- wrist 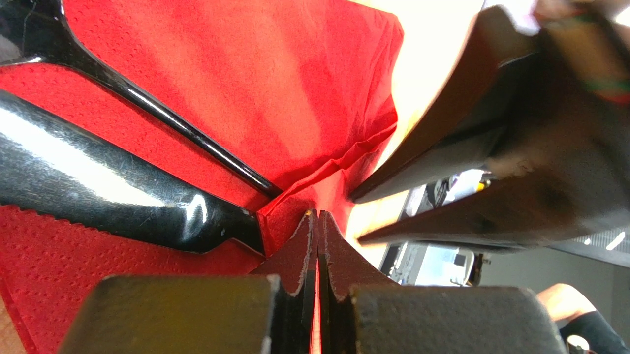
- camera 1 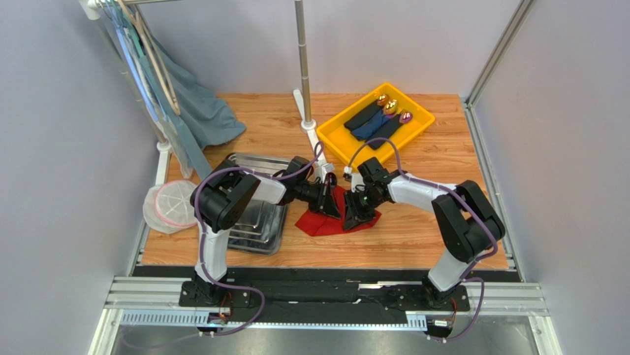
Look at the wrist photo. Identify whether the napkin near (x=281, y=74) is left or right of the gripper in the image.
Left, I think.

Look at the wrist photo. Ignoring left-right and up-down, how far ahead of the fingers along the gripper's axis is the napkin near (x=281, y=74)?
The napkin near (x=281, y=74): 2.7 centimetres.

